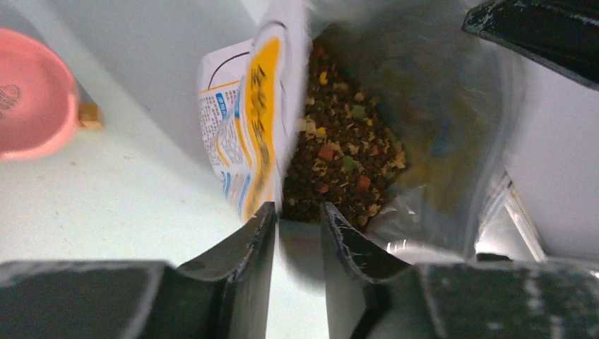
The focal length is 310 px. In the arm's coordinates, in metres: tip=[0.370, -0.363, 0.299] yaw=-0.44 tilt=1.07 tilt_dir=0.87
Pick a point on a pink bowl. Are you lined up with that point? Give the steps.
Pink bowl: pixel (38, 84)
Spot straight below the gripper: (208, 212)
Error right in the picture ≈ -0.185 m
Error up in the picture ≈ 0.134 m
Picture right, in the arm's axes = (cos(yaw), sin(yaw)) = (cos(-0.44), sin(-0.44)) = (0.905, -0.426)
Picture up, in the arm's axes = (-sin(yaw), cos(yaw)) = (0.426, 0.905)
Move = error right * picture right + error up * picture up = -0.185 * (0.905, -0.426) + 0.134 * (0.426, 0.905) = (-0.110, 0.200) m
Goal = tip + move = (0.370, -0.363) + (-0.110, 0.200) = (0.260, -0.163) m
Distance to move = sqrt((-0.110)^2 + 0.200^2) = 0.228 m
Lined up (within 0.02 m)? 0.228 >= 0.02, so no
